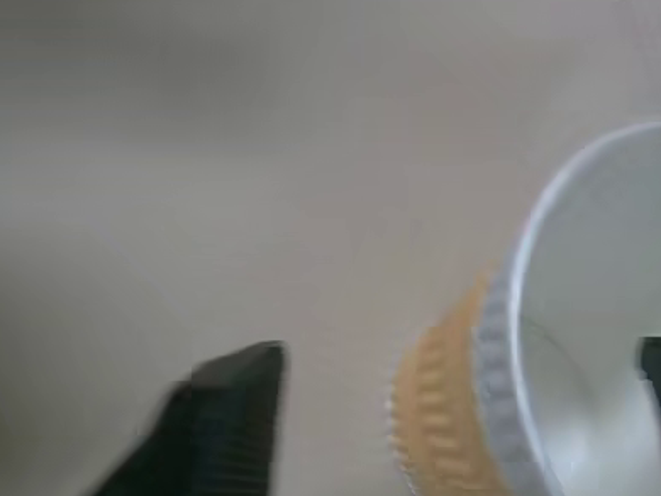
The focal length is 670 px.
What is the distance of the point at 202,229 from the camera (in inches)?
6.50

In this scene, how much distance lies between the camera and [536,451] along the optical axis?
79 mm

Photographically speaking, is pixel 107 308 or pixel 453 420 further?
pixel 107 308

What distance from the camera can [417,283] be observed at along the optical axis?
0.175m

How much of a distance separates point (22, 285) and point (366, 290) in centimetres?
7.8

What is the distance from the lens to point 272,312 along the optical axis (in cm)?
16.3

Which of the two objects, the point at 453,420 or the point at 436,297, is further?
the point at 436,297

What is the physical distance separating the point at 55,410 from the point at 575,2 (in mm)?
201

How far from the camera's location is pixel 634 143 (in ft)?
0.330

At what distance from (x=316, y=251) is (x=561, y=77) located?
105 mm

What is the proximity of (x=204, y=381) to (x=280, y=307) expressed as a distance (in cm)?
7.9

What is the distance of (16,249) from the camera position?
0.153 m

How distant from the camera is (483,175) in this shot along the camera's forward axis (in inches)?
7.55

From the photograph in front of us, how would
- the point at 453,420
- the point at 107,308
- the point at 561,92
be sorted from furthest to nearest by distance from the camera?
the point at 561,92 → the point at 107,308 → the point at 453,420

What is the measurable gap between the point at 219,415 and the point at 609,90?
18.9 centimetres

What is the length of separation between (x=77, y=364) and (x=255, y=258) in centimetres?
4.6

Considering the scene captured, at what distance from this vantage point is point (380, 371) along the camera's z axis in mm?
165

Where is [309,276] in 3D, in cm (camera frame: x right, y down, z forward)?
(-0.5, 0.7, 16.8)

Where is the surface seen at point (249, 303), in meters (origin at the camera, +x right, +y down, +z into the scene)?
(-0.019, 0.014, 0.162)

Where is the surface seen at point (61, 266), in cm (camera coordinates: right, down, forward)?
(-5.9, 0.4, 15.4)

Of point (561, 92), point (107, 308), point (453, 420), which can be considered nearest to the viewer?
point (453, 420)

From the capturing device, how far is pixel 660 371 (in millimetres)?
88
